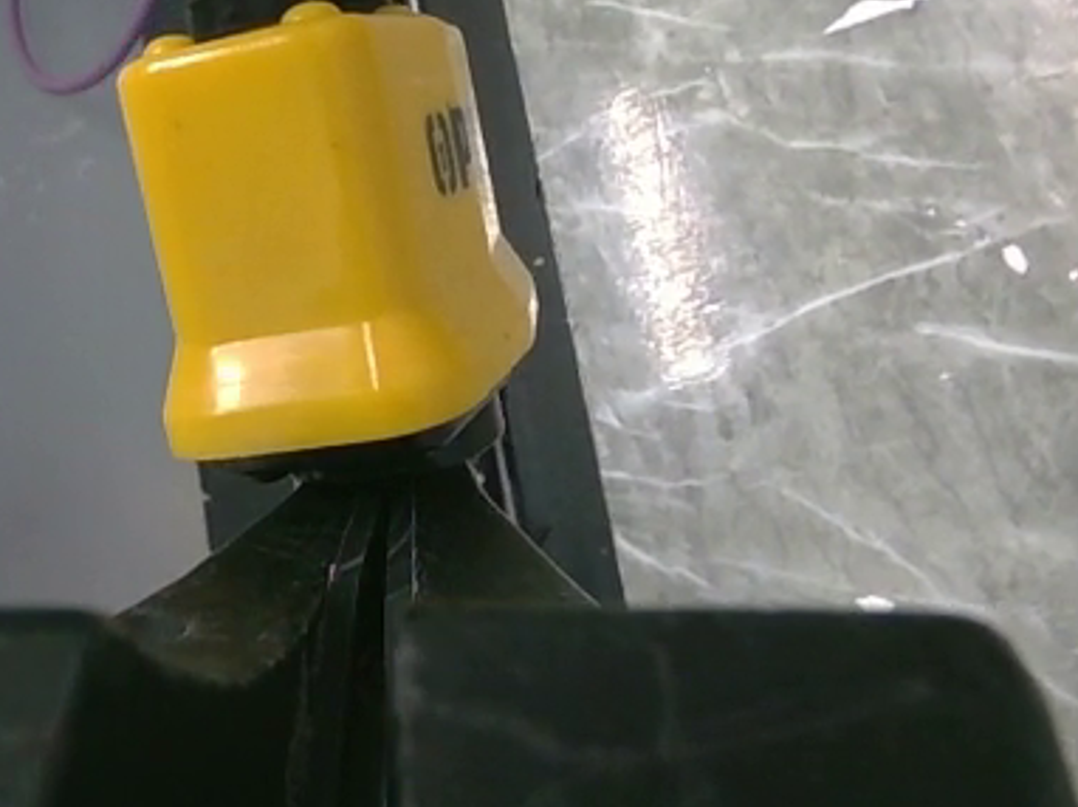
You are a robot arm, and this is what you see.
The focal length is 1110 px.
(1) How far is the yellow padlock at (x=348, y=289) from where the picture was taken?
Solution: 9.0 cm.
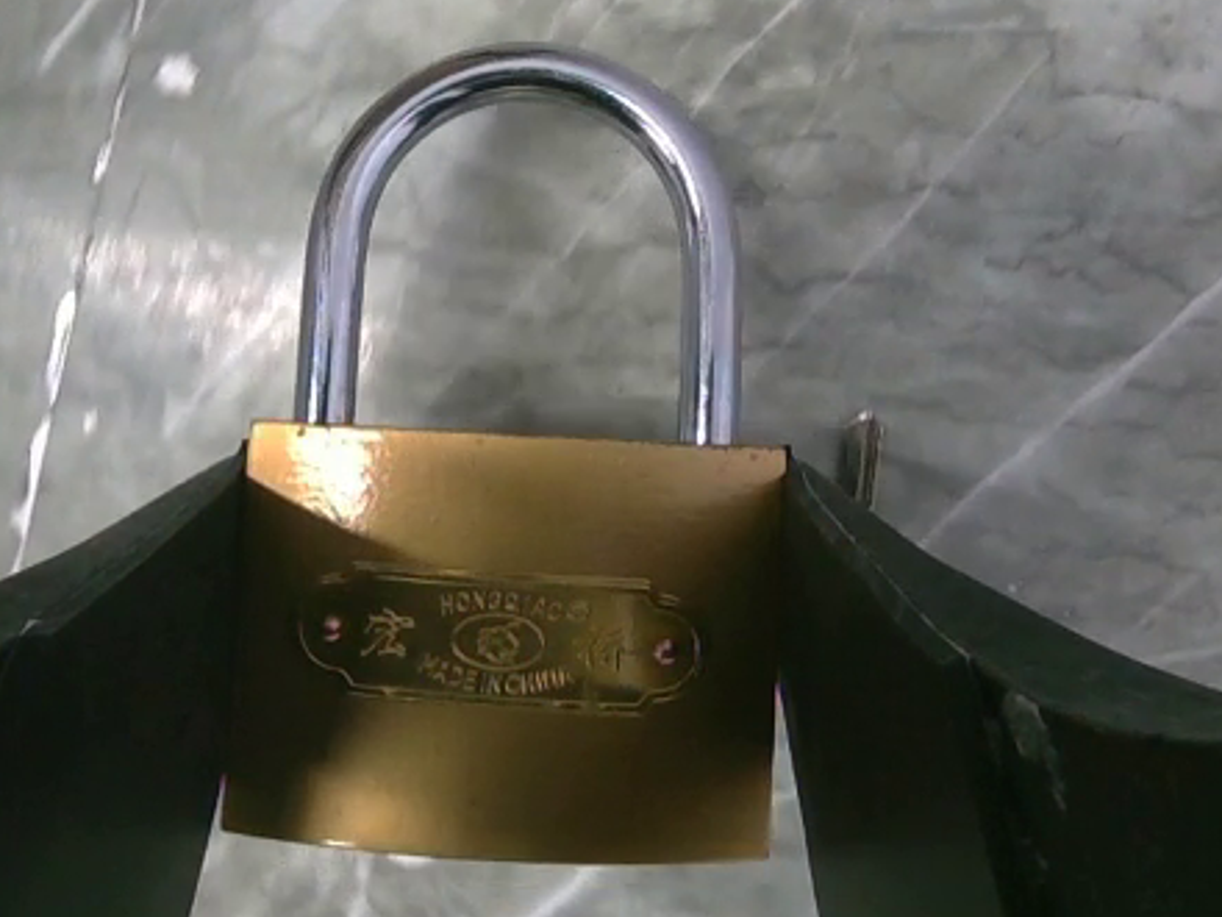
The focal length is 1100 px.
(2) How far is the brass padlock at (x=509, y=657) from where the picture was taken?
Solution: 12.6 cm.
